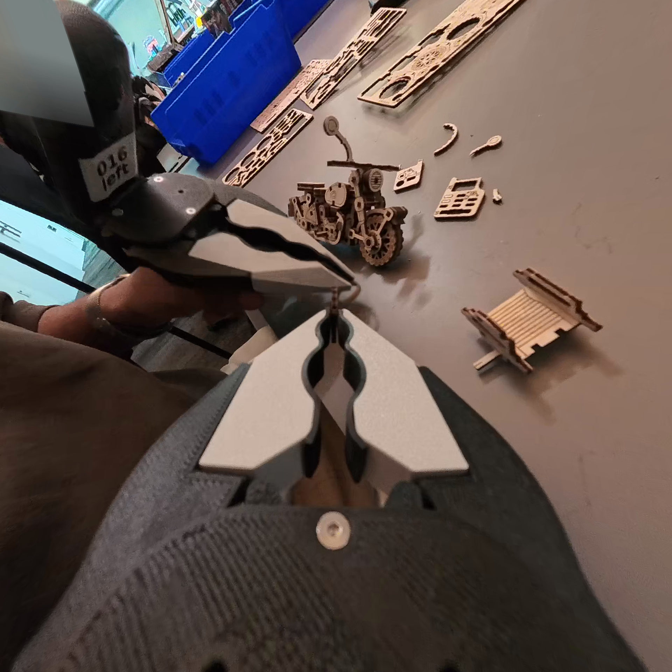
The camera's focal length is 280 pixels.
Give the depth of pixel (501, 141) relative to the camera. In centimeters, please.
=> 20.3 cm
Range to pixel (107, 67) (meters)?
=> 0.129 m
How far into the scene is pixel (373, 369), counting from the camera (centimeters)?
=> 9.3 cm
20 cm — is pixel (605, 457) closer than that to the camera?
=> yes
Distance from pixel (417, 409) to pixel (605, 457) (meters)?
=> 0.088 m
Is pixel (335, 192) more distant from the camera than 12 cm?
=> yes
